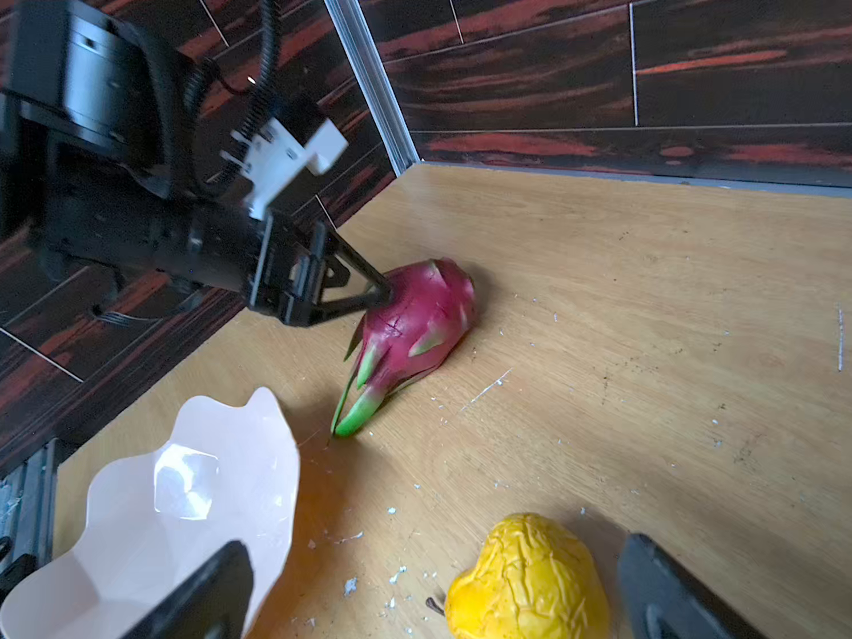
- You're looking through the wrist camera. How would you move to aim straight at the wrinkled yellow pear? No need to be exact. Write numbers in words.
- two inches right, then four inches down
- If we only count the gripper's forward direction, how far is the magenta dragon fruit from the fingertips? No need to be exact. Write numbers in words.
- nine inches
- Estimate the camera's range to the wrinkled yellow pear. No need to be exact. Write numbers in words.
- seven inches
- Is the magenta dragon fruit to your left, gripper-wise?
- yes
